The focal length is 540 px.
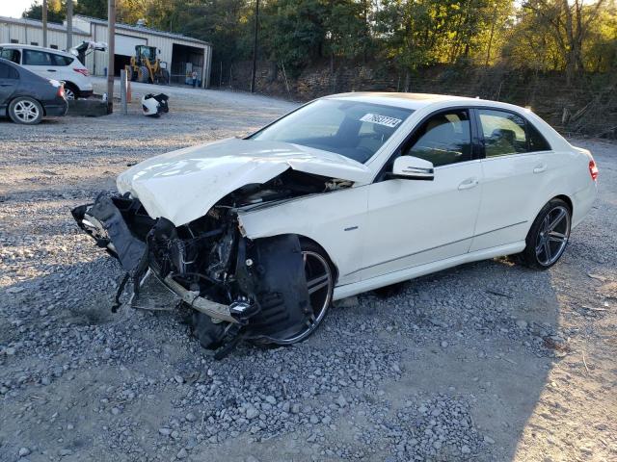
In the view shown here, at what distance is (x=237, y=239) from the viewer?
10.7ft

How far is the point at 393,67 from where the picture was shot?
1377 inches

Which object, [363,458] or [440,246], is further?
[440,246]

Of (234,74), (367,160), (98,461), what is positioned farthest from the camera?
(234,74)

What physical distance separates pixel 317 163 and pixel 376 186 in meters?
0.56

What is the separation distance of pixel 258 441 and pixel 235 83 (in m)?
46.9

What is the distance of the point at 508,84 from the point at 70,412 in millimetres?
27188

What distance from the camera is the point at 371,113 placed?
4508 millimetres

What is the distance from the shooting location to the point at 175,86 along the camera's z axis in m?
41.3

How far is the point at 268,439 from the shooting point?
2803 millimetres

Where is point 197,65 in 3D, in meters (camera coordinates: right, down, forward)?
(-10.00, -14.85, 48.06)

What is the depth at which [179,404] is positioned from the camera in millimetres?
2998

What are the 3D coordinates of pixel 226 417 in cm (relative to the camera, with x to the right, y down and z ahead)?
(-45, 102, 292)

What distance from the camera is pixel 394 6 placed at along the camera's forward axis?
108 ft

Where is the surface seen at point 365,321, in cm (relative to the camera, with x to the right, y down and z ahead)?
(44, 70, 409)

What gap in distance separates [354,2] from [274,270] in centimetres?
3652

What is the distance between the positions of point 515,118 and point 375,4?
3279cm

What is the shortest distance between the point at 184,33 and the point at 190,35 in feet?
4.18

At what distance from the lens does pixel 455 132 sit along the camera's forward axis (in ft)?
14.9

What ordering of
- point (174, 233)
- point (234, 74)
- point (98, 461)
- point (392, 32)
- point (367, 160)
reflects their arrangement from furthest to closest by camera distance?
point (234, 74), point (392, 32), point (367, 160), point (174, 233), point (98, 461)

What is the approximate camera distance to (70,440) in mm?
2658

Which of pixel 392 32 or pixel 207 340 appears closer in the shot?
pixel 207 340
